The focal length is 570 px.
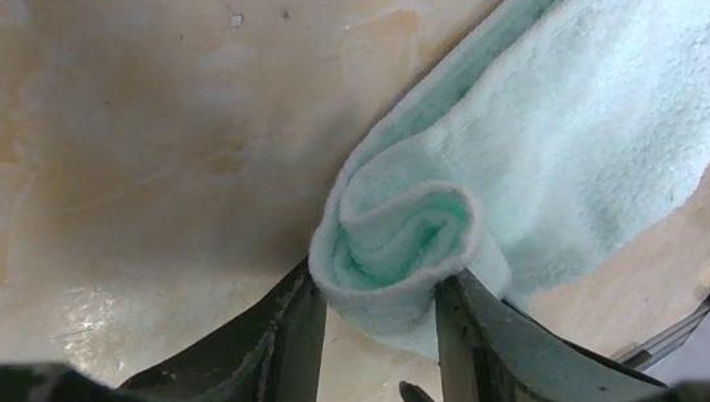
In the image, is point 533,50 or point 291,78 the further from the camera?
point 533,50

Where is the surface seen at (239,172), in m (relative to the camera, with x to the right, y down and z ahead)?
(-0.023, -0.006, 0.118)

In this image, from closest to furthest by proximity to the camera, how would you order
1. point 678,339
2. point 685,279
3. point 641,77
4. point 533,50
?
point 533,50, point 641,77, point 685,279, point 678,339

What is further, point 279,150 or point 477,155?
point 477,155

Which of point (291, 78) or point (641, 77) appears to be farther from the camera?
point (641, 77)

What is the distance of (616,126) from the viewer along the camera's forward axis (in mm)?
178

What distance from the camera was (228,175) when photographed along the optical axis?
0.12m

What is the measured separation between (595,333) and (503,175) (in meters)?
0.31

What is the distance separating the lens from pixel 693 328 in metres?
0.76

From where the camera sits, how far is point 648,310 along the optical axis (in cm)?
49.0

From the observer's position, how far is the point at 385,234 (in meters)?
0.14

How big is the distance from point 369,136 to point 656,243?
12.45 inches

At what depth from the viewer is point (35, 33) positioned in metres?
0.08

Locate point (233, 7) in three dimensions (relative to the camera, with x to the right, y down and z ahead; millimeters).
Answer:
(-20, -32, 96)

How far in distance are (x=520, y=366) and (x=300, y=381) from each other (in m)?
0.04

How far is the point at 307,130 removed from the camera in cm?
12.2

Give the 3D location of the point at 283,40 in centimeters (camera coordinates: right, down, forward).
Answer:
(-1.3, -3.0, 10.5)

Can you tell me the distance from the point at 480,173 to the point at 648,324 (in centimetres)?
46.6

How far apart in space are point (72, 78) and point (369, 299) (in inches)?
3.15

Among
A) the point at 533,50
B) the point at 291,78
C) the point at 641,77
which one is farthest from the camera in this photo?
the point at 641,77

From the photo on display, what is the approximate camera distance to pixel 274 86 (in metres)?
0.11

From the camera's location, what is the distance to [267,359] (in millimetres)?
82

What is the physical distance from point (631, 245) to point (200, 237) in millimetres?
292
